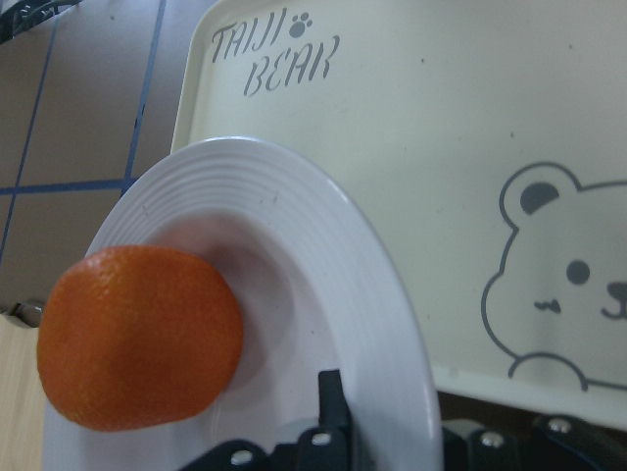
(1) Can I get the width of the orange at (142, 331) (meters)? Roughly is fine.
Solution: About 0.08 m across.
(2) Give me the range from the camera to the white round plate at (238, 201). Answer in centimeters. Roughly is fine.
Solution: It's 17 cm away.
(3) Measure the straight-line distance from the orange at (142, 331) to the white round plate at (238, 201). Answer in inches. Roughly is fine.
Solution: Estimated: 2 in.
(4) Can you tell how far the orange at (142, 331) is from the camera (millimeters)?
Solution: That's 162 mm.
